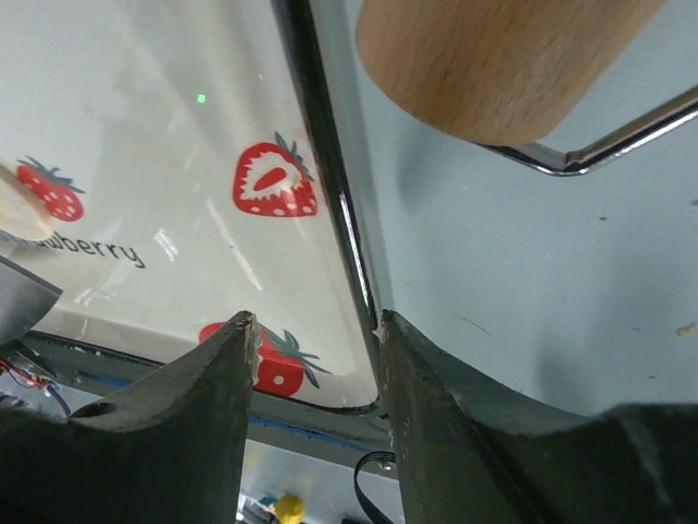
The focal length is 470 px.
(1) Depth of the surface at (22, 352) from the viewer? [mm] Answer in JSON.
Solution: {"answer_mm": 461}
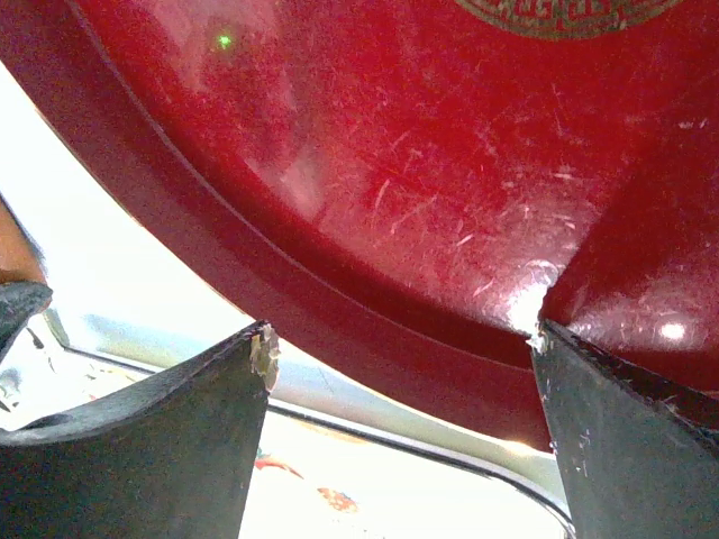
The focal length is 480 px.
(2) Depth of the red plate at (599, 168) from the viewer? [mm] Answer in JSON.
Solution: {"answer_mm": 107}
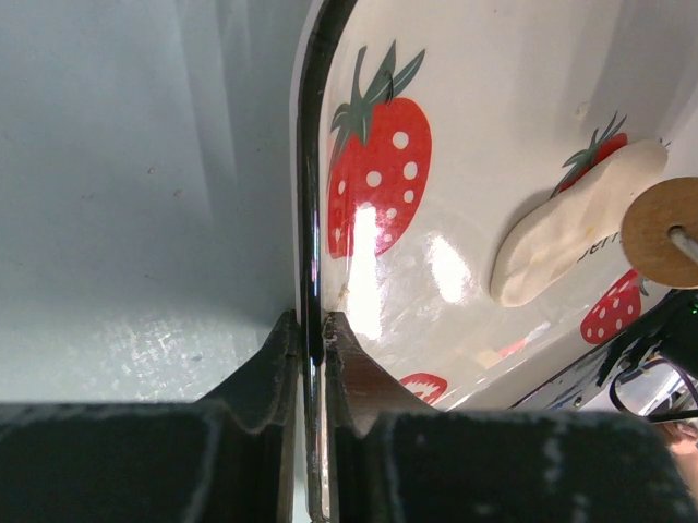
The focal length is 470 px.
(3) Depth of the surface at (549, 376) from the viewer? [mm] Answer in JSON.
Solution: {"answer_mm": 326}
